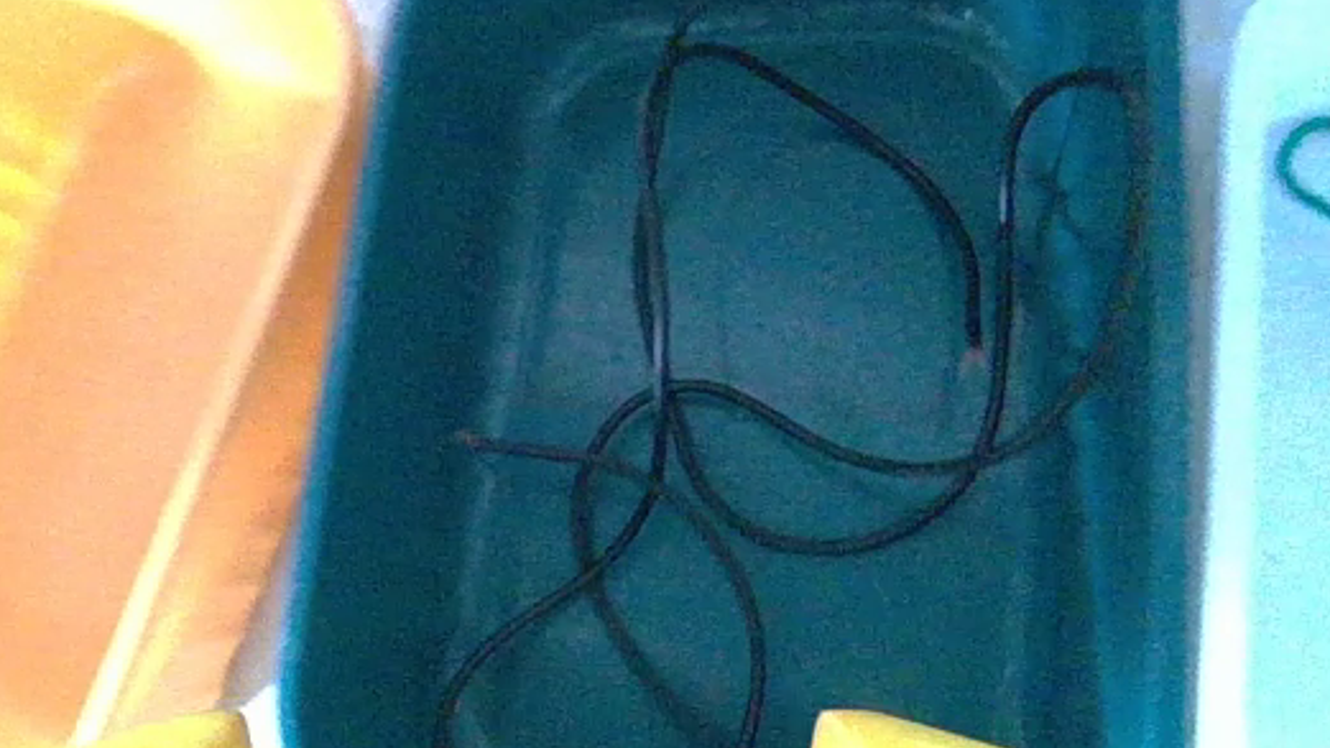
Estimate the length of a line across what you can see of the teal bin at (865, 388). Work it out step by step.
Physical size ≈ 16.2 cm
Edge pixels: (330, 388), (1188, 388)
Apparent size = 1188 - 330 = 858 px
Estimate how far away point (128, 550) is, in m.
0.303
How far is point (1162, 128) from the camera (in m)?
0.180
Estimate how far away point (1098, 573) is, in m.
0.192
